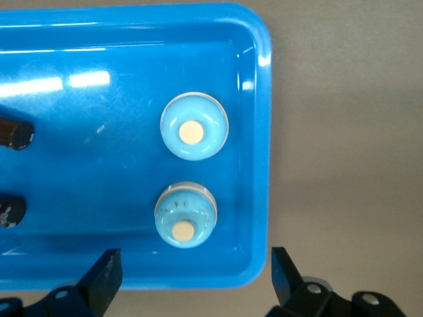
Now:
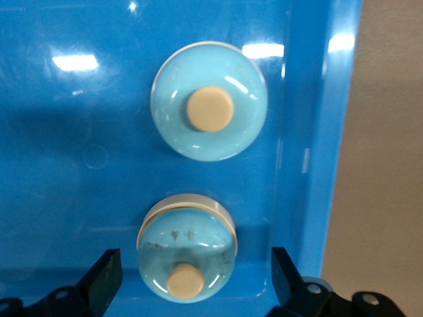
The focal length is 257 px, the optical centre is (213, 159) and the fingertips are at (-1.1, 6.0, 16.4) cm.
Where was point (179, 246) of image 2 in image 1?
[179, 210]
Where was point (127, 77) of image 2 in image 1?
[146, 113]
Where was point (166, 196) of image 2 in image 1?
[171, 183]
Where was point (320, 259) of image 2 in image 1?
[266, 216]
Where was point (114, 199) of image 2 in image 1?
[140, 186]
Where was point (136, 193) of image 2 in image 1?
[153, 182]
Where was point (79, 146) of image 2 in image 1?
[118, 154]
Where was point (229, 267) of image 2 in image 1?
[210, 223]
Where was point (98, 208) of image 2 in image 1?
[130, 192]
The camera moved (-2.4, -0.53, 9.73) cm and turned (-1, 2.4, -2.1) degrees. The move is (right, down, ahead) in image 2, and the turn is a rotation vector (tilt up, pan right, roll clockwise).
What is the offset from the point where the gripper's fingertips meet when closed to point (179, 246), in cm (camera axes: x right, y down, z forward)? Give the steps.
Match in image 1: (179, 210)
Lens distortion: small
Without the rotation = (179, 210) rotated by (1, -2.4, 2.1) degrees = (166, 204)
Disparity in y = 204 - 246 = -42 px
Pixels from centre = 204 - 159 = 45 px
Depth = (focal length * move down - pixels from centre * move ahead) / disparity = (257 * (-0.53) - 45 * 9.73) / (-42) = (-136.21 - 437.85) / (-42) = -574.06 / (-42) = 13.7 cm
Right of the camera = (x - centre x) * depth / focal length = (179 - 213) * 13.7 / 257 = -1.8 cm
Down from the camera = (y - centre y) * depth / focal length = (246 - 159) * 13.7 / 257 = 4.6 cm
From the fingertips = (right, down, depth) - fingertips = (-1.8, 4.6, 13.7) - (-1.1, 6.0, 16.4) = (-0.7, -1.4, -2.7) cm
Between the fingers? maybe
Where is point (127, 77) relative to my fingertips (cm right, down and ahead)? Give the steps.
Match in image 1: (146, 113)
Lens distortion: small
Without the rotation = (146, 113) rotated by (1, -2.4, 2.1) degrees = (136, 105)
Disparity in y = 105 - 77 = 28 px
Pixels from centre = 105 - 159 = -54 px
Depth = (focal length * move down - pixels from centre * move ahead) / disparity = (257 * (-0.53) - (-54) * 9.73) / 28 = (-136.21 - (-525.42)) / 28 = 389.21 / 28 = 13.9 cm
Right of the camera = (x - centre x) * depth / focal length = (127 - 213) * 13.9 / 257 = -4.7 cm
Down from the camera = (y - centre y) * depth / focal length = (77 - 159) * 13.9 / 257 = -4.4 cm
From the fingertips = (right, down, depth) - fingertips = (-4.7, -4.4, 13.9) - (-1.1, 6.0, 16.4) = (-3.6, -10.4, -2.5) cm
Between the fingers? no
